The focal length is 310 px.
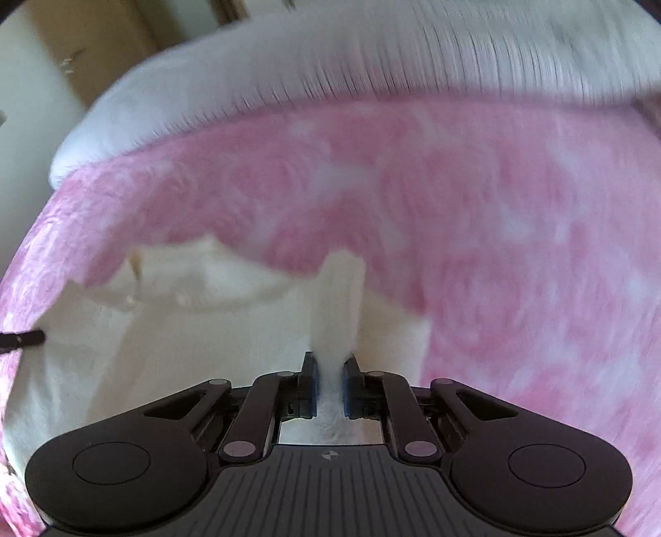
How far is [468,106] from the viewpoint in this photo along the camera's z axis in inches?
13.51

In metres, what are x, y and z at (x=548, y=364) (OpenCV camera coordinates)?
(0.156, 0.055, 0.177)

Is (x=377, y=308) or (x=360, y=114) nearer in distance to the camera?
(x=377, y=308)

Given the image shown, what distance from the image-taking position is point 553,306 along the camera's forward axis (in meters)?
0.197

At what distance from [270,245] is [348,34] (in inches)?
13.88

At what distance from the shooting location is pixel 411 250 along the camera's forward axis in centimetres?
25.5

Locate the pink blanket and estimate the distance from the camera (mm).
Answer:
[496,227], 245 mm

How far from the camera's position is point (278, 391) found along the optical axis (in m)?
0.089

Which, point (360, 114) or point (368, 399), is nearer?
point (368, 399)

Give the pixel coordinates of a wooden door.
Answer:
(103,50)

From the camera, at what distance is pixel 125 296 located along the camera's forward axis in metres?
0.270

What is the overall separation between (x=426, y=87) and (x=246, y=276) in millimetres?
371

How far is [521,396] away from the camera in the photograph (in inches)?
6.79

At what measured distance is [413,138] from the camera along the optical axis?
1.089ft

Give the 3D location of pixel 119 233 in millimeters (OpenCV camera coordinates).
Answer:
(-340, -87, 408)

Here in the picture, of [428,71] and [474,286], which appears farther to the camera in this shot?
[428,71]

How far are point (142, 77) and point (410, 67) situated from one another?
0.696 meters

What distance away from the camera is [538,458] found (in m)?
0.047

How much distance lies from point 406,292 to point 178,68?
686mm
